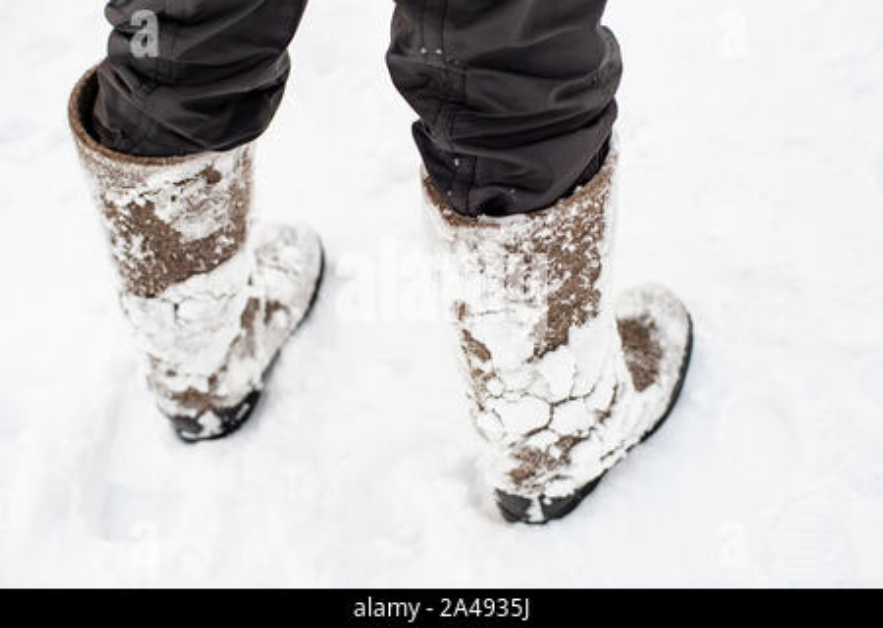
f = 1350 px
Q: Quick check: how far is the black rubber sole at column 575, row 499 from the snow-covered boot at column 558, row 346?
A: About 22 centimeters.
Q: I'd like the distance from the camera to point column 558, row 112.
A: About 103 centimeters.
Q: Based on this photo, what's the distance between point column 558, row 112 and point column 591, row 179?
A: About 11 centimeters.
Q: Please tell me the depth of the snow-covered boot at column 558, row 346 as seen from the camera.
A: About 120 centimeters.
